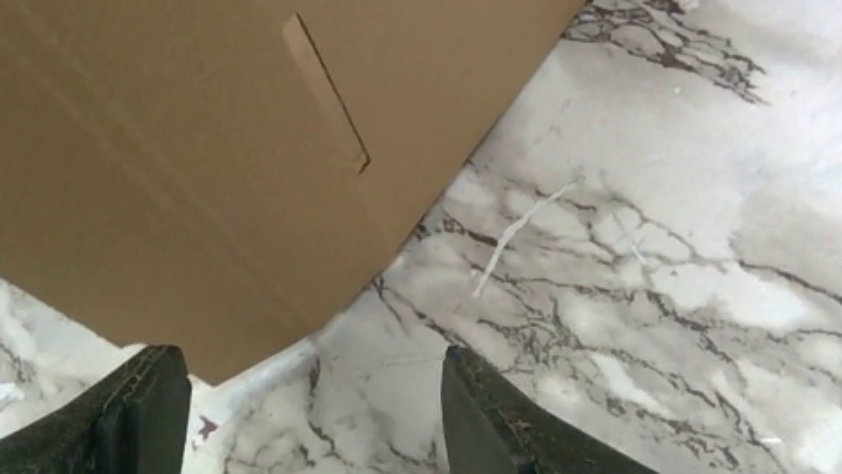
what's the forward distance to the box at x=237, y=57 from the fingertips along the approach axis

Around 1.1 in to go.

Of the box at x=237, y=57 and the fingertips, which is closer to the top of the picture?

The box at x=237, y=57 is closer to the top edge than the fingertips.

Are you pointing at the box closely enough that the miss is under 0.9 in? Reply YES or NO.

NO

